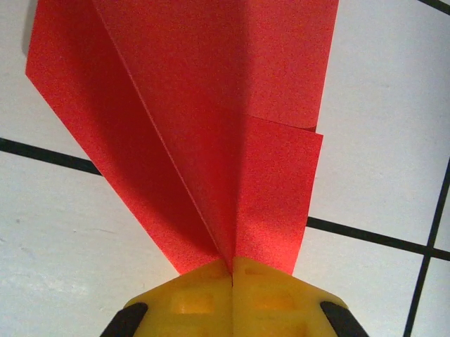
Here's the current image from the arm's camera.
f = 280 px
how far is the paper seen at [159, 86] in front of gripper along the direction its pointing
26 millimeters
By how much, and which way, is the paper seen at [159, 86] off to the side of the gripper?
23 millimeters to the left
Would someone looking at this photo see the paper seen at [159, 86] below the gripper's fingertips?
no
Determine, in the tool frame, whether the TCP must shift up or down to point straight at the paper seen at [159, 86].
up
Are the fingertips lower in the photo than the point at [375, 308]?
no
